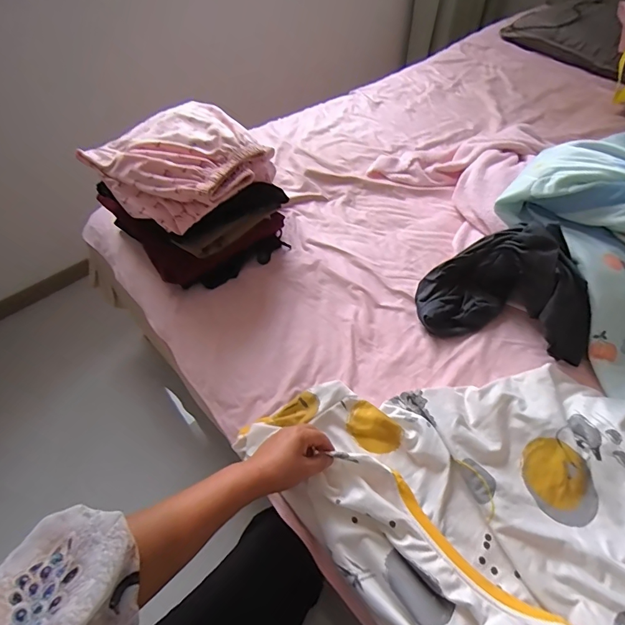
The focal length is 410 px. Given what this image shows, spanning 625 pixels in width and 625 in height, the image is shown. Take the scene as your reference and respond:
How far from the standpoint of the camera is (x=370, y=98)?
3.900 feet

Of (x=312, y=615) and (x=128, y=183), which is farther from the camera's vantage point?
(x=312, y=615)

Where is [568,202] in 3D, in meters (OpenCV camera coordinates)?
(0.422, -0.181, 0.683)

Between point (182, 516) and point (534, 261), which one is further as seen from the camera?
point (534, 261)

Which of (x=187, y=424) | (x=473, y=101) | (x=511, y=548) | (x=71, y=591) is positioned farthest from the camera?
(x=187, y=424)

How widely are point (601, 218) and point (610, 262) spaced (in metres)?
0.073

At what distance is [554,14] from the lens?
134.1cm

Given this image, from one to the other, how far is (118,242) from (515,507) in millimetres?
850

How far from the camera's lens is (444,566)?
0.481 meters

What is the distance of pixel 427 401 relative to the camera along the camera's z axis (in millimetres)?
598

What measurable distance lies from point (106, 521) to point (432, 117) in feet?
3.831

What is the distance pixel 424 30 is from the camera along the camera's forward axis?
5.688 feet

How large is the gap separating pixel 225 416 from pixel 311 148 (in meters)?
0.668

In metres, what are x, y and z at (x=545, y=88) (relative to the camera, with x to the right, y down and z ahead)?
(0.690, -0.662, 1.226)

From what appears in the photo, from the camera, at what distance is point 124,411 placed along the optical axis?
5.092 ft

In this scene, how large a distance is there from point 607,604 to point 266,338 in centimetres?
54.5

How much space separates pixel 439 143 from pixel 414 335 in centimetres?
62.1

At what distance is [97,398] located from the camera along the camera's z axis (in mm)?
1491

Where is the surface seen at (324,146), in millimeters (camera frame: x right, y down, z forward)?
(28, -404, 1010)

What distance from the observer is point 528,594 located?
0.472 meters

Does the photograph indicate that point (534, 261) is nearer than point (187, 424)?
Yes

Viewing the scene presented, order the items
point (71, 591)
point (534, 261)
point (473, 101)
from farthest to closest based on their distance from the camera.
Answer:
1. point (473, 101)
2. point (534, 261)
3. point (71, 591)

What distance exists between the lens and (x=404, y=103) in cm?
116.9
